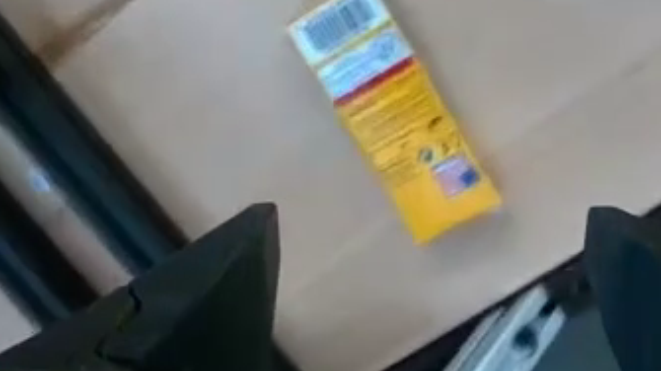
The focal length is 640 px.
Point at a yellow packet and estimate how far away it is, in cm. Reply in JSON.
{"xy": [389, 135], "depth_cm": 23.3}
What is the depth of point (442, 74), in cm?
23.8
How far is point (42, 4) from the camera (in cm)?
25.4
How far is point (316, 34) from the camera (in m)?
0.228
